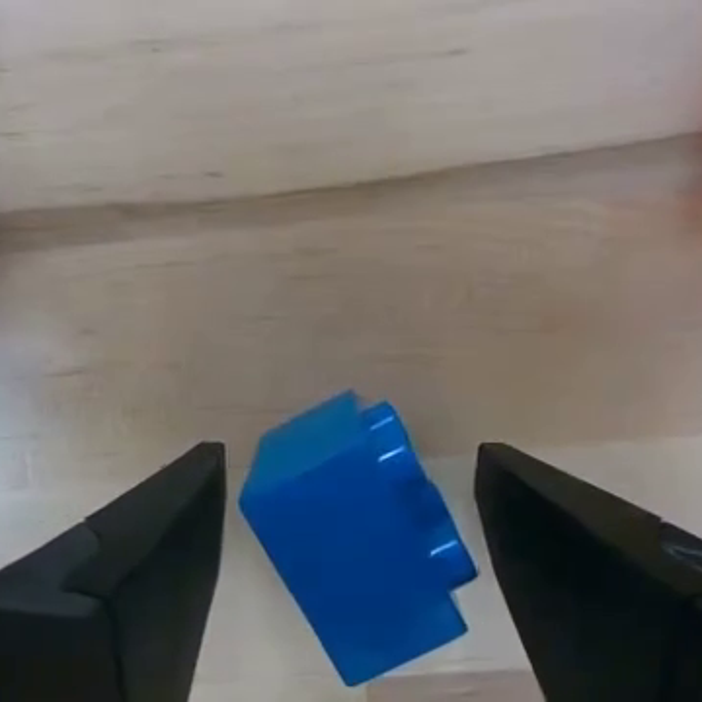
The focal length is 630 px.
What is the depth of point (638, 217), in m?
0.107
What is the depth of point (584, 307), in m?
0.109
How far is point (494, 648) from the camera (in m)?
0.121
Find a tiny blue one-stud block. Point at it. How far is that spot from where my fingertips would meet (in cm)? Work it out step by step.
Where the fingertips would meet: pixel (354, 467), depth ~ 11.0 cm
Tiny blue one-stud block: pixel (340, 500), depth ~ 8.7 cm
Ahead = object depth - fingertip depth = 8.7 - 11.0 = -2.3 cm
Right of the fingertips ~ -0.4 cm
Down from the fingertips ~ 0.1 cm
Distance = sqrt(ahead**2 + right**2 + down**2) = sqrt((-2.3)**2 + (-0.4)**2 + 0.1**2) = 2.3 cm
